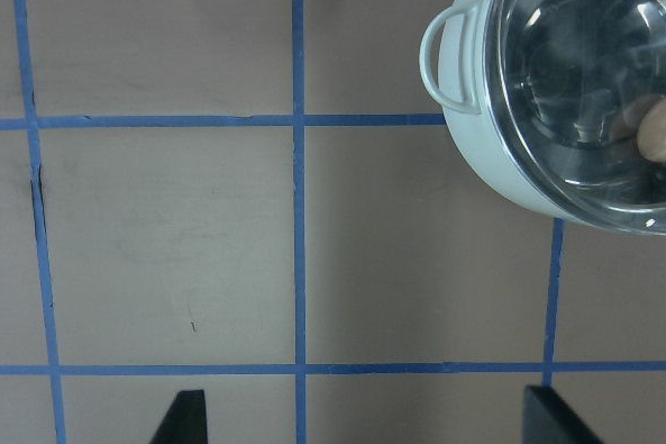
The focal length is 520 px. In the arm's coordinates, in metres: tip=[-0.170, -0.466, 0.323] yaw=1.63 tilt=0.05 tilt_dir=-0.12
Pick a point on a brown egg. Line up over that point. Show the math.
Brown egg: pixel (657, 129)
Going straight down, the gripper lands at: (336, 221)
Gap right in the image ≈ 0.243 m
Gap up in the image ≈ 0.083 m
Image right, in the arm's axes = (cos(yaw), sin(yaw)) = (cos(1.63), sin(1.63)) = (-0.059, 0.998)
Image up, in the arm's axes = (-sin(yaw), cos(yaw)) = (-0.998, -0.059)
Move = gap right × image right + gap up × image up = 0.243 × (-0.059, 0.998) + 0.083 × (-0.998, -0.059) = (-0.097, 0.238) m
Target = tip + move = (-0.170, -0.466) + (-0.097, 0.238) = (-0.267, -0.228) m
Distance to move = √((-0.097)² + 0.238²) = 0.257 m
Lined up already (within 0.02 m)? 0.257 ≥ 0.02, so no
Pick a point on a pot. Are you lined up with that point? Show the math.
Pot: pixel (559, 34)
Going straight down, the gripper lands at: (336, 221)
Gap right in the image ≈ 0.177 m
Gap up in the image ≈ 0.158 m
Image right, in the arm's axes = (cos(yaw), sin(yaw)) = (cos(1.63), sin(1.63)) = (-0.059, 0.998)
Image up, in the arm's axes = (-sin(yaw), cos(yaw)) = (-0.998, -0.059)
Move = gap right × image right + gap up × image up = 0.177 × (-0.059, 0.998) + 0.158 × (-0.998, -0.059) = (-0.168, 0.167) m
Target = tip + move = (-0.170, -0.466) + (-0.168, 0.167) = (-0.338, -0.299) m
Distance to move = √((-0.168)² + 0.167²) = 0.237 m
Lined up (within 0.02 m)? 0.237 ≥ 0.02, so no
